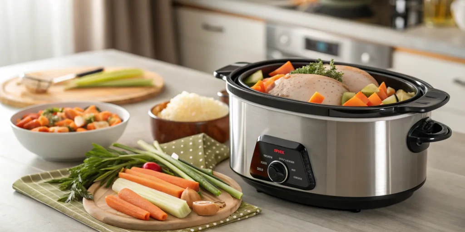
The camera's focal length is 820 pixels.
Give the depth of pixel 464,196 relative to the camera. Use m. Approx. 1.423 m.
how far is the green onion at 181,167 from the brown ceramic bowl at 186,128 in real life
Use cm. Approx. 21.8 cm.
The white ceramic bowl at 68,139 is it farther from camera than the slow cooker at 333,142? Yes.
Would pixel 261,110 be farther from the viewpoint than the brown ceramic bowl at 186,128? No.
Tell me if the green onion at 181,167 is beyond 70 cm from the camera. Yes.
